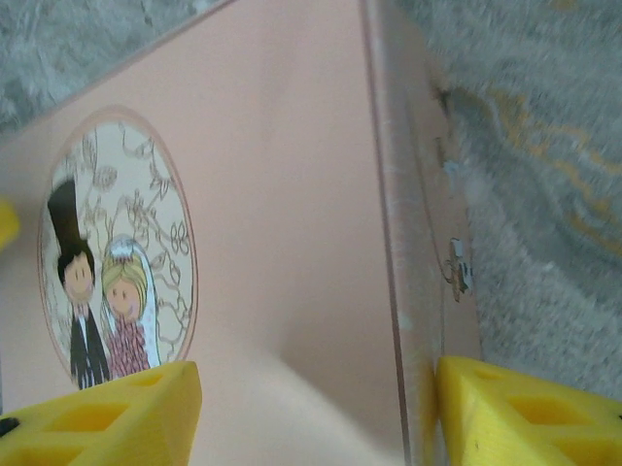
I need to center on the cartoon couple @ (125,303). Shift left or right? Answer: Left
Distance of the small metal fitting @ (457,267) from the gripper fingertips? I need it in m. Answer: Roughly 0.068m
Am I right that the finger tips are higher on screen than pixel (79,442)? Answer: Yes
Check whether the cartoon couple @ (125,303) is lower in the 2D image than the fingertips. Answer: No
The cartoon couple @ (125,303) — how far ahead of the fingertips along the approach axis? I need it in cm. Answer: Roughly 4.9cm
